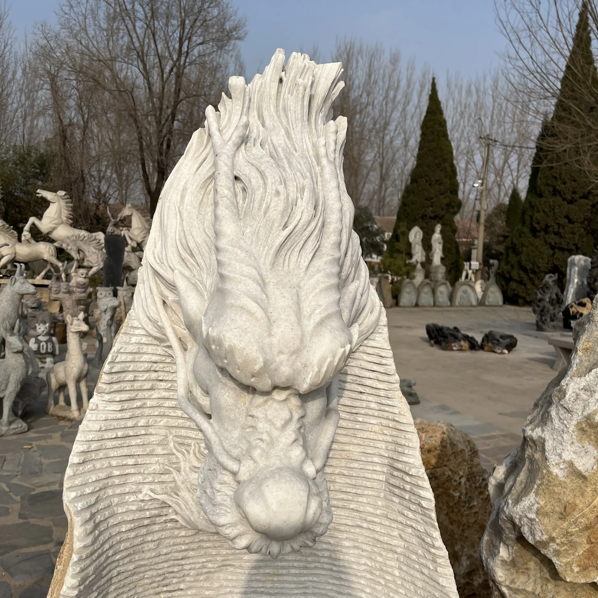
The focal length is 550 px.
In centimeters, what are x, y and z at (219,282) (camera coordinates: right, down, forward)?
(-15, -3, 103)

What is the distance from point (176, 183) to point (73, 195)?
1475cm

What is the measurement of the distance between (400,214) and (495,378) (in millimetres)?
10816

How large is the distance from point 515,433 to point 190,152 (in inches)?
182

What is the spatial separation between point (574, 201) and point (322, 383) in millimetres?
15951

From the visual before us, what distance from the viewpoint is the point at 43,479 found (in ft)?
13.0

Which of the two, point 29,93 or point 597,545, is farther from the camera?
point 29,93

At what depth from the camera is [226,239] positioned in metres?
1.06

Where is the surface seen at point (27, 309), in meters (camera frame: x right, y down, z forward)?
(-3.90, 0.15, 7.85)

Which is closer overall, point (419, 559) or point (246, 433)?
point (246, 433)

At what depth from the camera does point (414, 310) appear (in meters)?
13.8

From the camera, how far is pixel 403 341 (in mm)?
9625

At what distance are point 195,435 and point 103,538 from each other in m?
0.31

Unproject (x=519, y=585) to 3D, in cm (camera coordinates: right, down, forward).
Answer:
(69, 90, 171)

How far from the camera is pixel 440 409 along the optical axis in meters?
5.75

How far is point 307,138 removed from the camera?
1304 mm

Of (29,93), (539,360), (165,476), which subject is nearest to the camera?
(165,476)

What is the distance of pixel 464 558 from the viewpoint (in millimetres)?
2363

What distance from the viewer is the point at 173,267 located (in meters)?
1.27

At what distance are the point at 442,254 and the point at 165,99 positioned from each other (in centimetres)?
898

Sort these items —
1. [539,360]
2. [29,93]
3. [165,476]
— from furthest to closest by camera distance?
[29,93] → [539,360] → [165,476]

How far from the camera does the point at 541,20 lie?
557 centimetres

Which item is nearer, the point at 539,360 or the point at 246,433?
the point at 246,433
